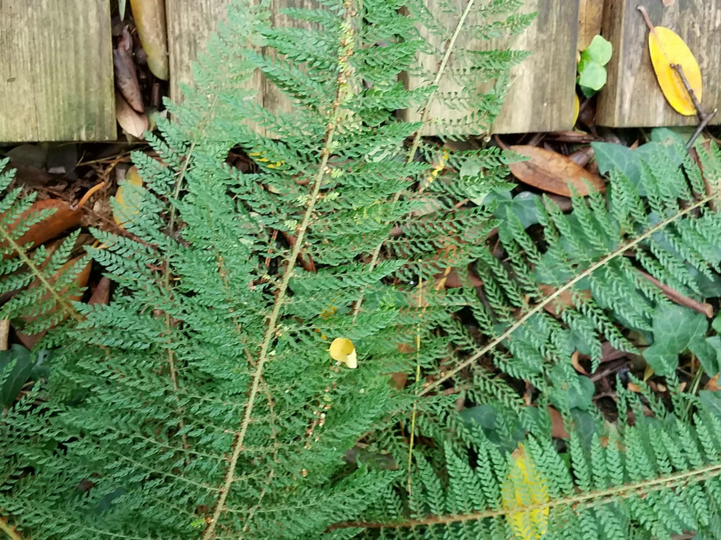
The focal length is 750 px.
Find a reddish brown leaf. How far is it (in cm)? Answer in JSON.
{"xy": [553, 172], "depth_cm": 62.2}
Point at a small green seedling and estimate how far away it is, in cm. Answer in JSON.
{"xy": [594, 65], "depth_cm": 61.2}
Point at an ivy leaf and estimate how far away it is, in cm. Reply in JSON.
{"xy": [674, 336], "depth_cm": 61.7}
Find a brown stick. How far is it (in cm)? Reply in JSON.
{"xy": [696, 105], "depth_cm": 61.9}
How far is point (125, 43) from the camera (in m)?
0.571
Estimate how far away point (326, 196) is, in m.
0.408
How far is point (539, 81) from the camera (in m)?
0.599
